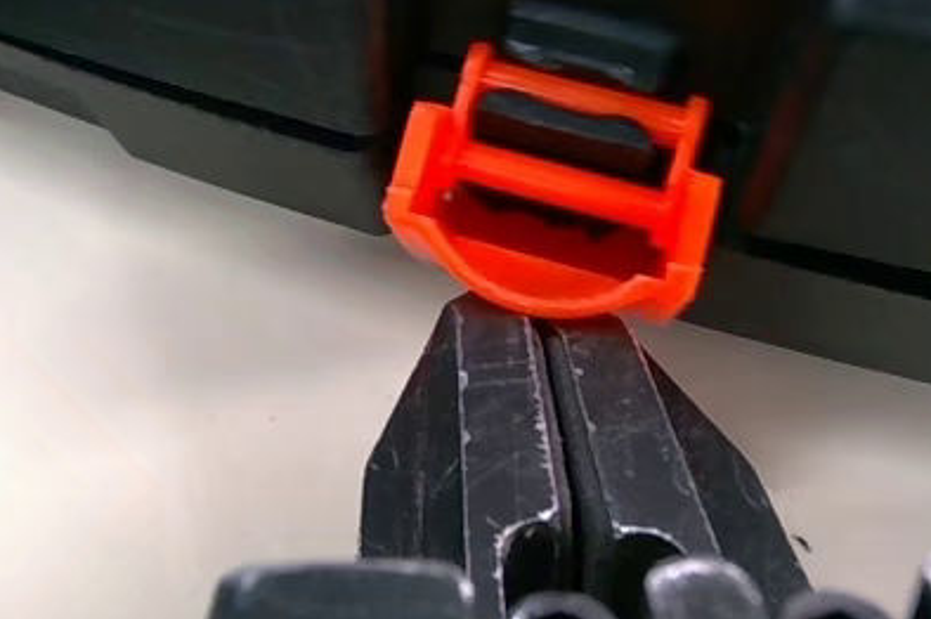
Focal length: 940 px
Does the orange latch at pixel [551, 185] have a width larger than 1.1 cm? yes
